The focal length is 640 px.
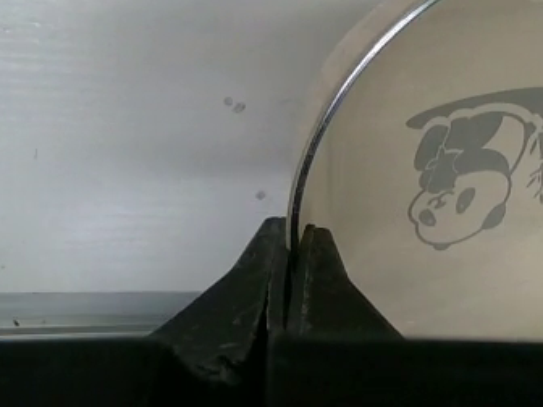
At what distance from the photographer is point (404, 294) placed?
0.594 ft

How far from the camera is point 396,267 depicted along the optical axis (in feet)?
0.581

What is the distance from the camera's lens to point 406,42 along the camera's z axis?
143mm

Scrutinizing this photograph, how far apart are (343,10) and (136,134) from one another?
9.6cm

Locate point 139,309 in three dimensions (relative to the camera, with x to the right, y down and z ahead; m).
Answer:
(-0.055, 0.045, 0.278)

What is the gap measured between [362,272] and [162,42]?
12.6 centimetres

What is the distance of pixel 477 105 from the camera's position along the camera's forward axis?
0.523 feet

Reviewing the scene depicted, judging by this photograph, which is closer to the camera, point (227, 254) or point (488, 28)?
point (488, 28)

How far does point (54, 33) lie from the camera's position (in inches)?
9.28

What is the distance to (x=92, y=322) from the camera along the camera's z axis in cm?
27.7

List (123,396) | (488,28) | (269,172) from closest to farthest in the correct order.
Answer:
1. (123,396)
2. (488,28)
3. (269,172)

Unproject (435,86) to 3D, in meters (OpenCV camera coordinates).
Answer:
(0.041, -0.029, 0.153)

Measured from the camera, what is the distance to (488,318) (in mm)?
190

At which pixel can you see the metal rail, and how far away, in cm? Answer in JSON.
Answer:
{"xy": [2, 309], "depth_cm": 26.7}

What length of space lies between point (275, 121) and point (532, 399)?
0.234 metres

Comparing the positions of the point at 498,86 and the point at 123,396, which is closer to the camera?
the point at 123,396

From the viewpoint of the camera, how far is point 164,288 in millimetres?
276

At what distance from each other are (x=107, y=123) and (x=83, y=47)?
3.0cm
